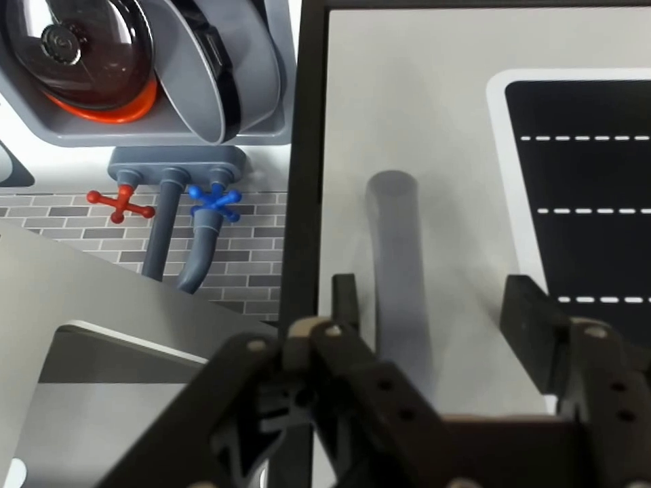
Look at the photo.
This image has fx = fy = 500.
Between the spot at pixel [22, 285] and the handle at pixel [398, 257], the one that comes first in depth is the handle at pixel [398, 257].
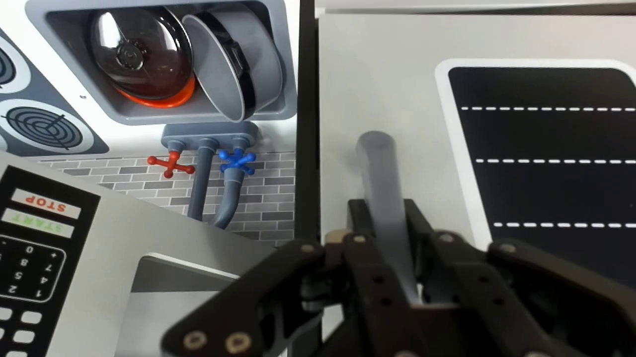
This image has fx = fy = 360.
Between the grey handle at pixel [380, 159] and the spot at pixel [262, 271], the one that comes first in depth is the spot at pixel [262, 271].
